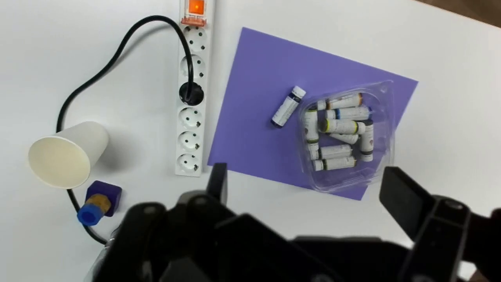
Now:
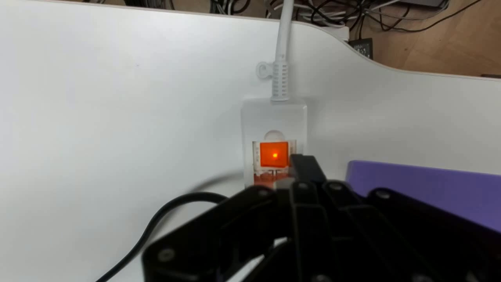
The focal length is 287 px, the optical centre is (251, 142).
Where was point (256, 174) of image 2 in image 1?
[185, 16]
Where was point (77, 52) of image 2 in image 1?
out of view
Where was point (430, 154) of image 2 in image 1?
[285, 31]
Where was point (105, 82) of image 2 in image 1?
out of view
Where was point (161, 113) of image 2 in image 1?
out of view
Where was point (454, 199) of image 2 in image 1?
[296, 61]
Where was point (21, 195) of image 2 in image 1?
[37, 16]
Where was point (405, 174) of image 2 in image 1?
[271, 41]
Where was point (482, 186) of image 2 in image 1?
[311, 55]
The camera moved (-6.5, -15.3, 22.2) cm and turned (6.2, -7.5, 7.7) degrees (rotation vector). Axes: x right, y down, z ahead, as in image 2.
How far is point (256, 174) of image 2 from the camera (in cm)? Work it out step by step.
Match in image 1: (185, 16)
Lens distortion: small
Without the rotation = (185, 16) rotated by (-6.2, 7.5, -7.7) degrees = (212, 61)
Disparity in y = 61 - 174 = -113 px
Pixels from centre = 61 - 142 = -81 px
Depth = (focal length * move down - pixels from centre * move ahead) / disparity = (287 * (-15.3) - (-81) * 22.2) / (-113) = (-4391.1 - (-1798.2)) / (-113) = -2592.9 / (-113) = 22.9 cm
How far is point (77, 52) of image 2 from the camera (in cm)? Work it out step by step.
Match in image 1: out of view, so can't triangulate
Depth: about 24.0 cm
